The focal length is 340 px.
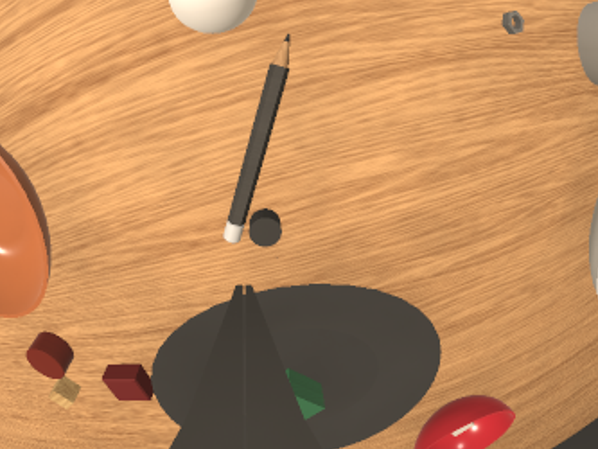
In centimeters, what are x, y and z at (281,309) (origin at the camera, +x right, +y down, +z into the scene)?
(-1.0, 5.3, 20.9)

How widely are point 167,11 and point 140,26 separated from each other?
16mm

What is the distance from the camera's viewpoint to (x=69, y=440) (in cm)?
31.4

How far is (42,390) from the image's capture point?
261 mm

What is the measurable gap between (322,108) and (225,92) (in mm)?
51

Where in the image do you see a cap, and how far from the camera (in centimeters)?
(264, 227), 18.2 centimeters

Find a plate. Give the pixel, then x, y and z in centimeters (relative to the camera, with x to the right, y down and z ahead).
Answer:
[324,345], at (2.0, 8.9, 24.1)

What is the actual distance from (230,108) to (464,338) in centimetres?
26.3

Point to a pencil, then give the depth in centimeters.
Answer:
[257,142], 16.4 centimeters

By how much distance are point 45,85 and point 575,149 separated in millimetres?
362

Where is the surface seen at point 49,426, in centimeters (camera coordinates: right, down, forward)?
(-30.3, 27.2, 29.8)

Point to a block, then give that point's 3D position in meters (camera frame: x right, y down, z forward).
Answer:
(128, 381), at (-0.128, 0.127, 0.224)

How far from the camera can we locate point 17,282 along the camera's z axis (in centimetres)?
17.7

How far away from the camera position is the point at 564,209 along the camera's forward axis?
22.1 cm

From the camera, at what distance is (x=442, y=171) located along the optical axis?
0.193 meters

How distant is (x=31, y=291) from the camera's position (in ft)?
0.561

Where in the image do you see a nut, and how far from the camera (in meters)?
[516, 22], 0.154 meters

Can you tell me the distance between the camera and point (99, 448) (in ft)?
1.048

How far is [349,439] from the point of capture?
0.296 meters
